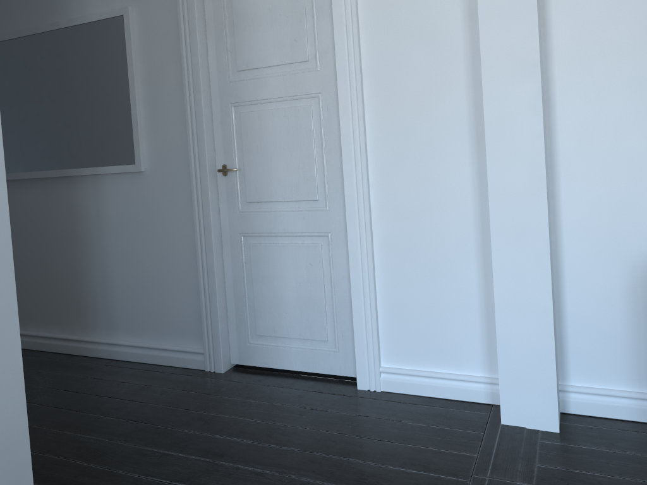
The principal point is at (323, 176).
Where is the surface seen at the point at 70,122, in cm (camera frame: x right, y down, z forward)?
(-157, -34, 345)

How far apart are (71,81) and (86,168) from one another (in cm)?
55

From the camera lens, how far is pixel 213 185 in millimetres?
3092

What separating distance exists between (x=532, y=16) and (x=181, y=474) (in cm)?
222

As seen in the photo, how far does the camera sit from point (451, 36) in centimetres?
250

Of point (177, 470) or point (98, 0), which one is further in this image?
point (98, 0)

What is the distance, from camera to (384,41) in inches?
103

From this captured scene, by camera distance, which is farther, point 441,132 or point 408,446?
point 441,132

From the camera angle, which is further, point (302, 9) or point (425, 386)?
point (302, 9)

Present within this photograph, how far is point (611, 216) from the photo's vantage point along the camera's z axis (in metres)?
2.28

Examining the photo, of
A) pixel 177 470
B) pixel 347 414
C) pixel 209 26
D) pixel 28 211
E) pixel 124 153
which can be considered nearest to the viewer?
pixel 177 470

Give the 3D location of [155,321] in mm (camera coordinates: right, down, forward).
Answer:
(-996, 861, 3302)

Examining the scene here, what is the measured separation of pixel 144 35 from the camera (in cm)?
320

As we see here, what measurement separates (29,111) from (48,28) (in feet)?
1.82

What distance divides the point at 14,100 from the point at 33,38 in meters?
0.43

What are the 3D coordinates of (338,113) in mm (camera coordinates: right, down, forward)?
(78, -316, 2799)

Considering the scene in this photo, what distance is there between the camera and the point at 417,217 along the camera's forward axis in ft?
8.58

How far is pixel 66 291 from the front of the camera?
3590 millimetres

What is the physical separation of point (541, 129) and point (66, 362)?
3.06 meters

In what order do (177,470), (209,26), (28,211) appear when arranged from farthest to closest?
(28,211), (209,26), (177,470)

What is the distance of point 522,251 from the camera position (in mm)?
2240

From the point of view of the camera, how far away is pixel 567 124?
2328 millimetres

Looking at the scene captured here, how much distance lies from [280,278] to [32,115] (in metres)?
1.99
